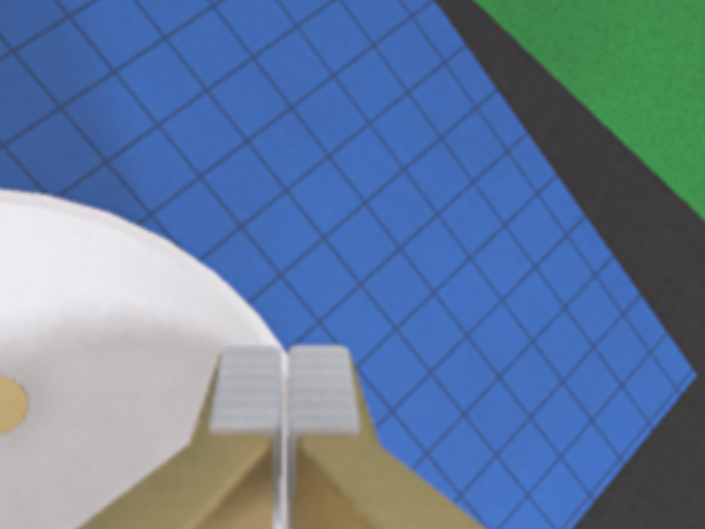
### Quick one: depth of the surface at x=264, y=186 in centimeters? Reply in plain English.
It's about 21.4 cm away.

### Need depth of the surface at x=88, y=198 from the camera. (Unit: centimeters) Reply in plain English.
Roughly 18.7 cm.

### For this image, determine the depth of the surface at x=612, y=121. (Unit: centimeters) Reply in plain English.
Roughly 120.6 cm.

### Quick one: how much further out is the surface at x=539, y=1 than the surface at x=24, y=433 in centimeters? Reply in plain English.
My estimate is 101.9 cm.

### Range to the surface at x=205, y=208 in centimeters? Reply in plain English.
Somewhere near 20.3 cm.

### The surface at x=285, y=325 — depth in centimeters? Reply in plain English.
Roughly 20.7 cm from the viewpoint.

